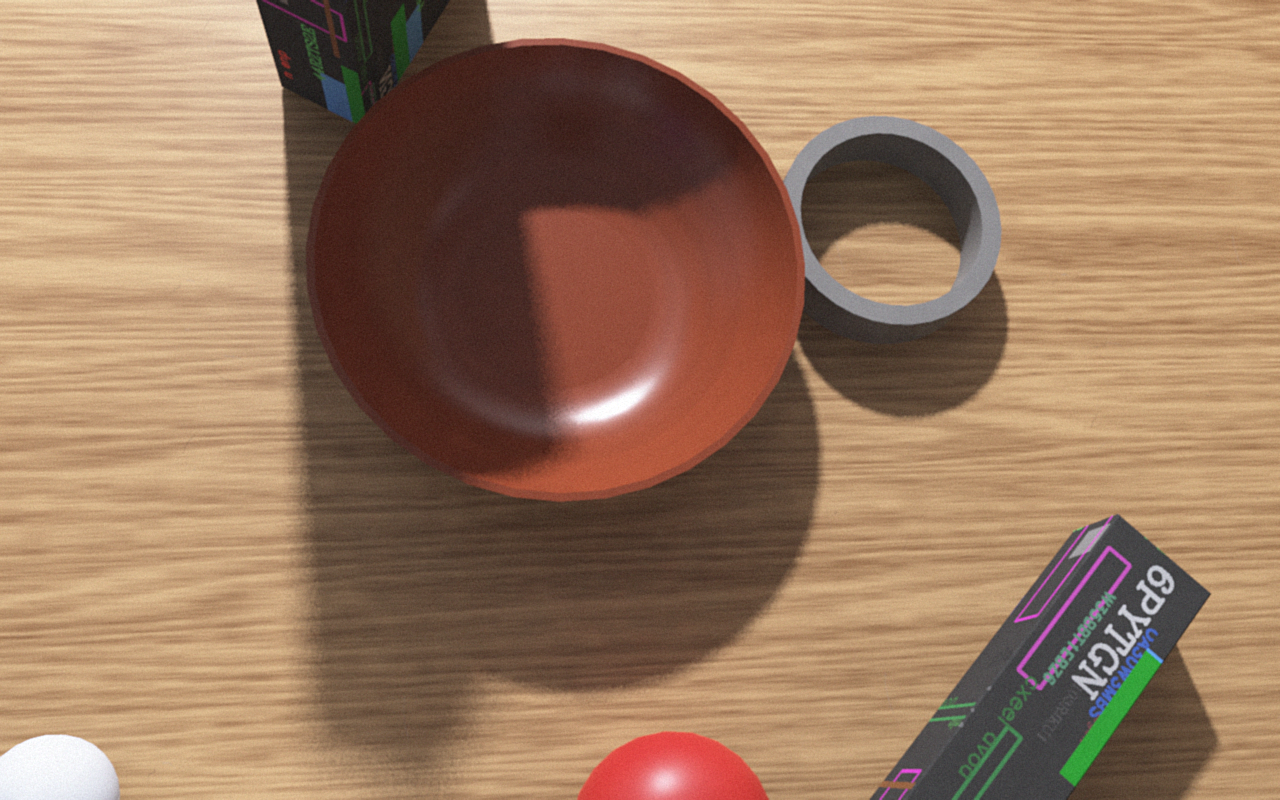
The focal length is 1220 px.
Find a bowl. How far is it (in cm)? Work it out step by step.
Location: (555, 269)
Opposite edges: (306, 270), (804, 270)
Span in pixels = 804 - 306 = 498 px
Real span ≈ 18.3 cm
Depth = focal length * real span / span in pixels = 1220 * 18.3 / 498 = 44.8 cm
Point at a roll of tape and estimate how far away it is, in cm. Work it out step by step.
Location: (945, 180)
Opposite edges: (879, 116), (912, 340)
Span in pixels = sqrt((912 - 879)^2 + (340 - 116)^2) = 226 px
Real span ≈ 9.5 cm
Depth = focal length * real span / span in pixels = 1220 * 9.5 / 226 = 51.3 cm
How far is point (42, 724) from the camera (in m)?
0.422
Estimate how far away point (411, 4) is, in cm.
47.9
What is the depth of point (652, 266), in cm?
49.5
